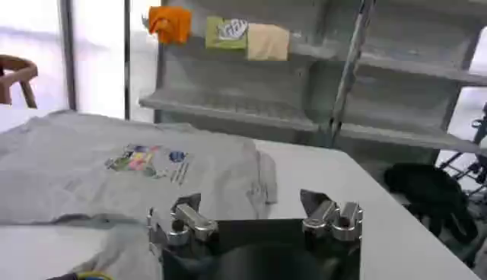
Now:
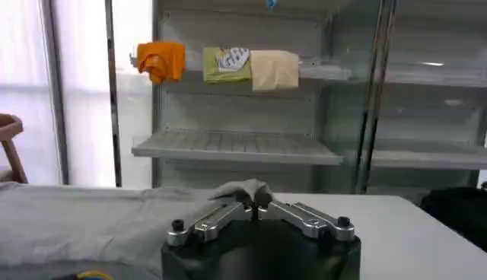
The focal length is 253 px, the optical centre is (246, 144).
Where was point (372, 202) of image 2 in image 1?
[320, 151]
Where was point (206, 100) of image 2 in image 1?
[206, 64]
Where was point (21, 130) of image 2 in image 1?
[36, 74]
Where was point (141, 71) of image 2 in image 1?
[151, 32]
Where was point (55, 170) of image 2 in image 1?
hidden
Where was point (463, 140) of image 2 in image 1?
[431, 124]
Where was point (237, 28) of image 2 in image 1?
out of view
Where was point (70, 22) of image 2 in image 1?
out of view
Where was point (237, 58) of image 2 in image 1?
[236, 29]
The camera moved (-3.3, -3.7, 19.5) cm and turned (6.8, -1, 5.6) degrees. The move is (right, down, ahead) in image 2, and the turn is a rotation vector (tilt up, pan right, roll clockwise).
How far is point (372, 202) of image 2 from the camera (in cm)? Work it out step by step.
In image 1: (320, 151)
Lens distortion: small
Without the rotation = (320, 151) rotated by (-6.8, 1, -5.6) degrees = (327, 174)
Parallax in x = 327 − 372 = -45 px
Pixels from centre = 327 − 246 = 81 px
Depth = (focal length × move right − pixels from centre × move ahead) ÷ parallax = (253 × (-3.3) − 81 × 19.5) ÷ (-45) = (-834.9 − 1579.5) ÷ (-45) = -2414.4 ÷ (-45) = 53.7 cm
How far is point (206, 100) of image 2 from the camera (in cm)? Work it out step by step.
In image 1: (206, 64)
Lens distortion: small
Without the rotation = (206, 64) rotated by (-6.8, 1, -5.6) degrees = (206, 100)
Parallax in x = 206 − 206 = 0 px, too small to triangulate
Depth by eye ≈ 139.7 cm
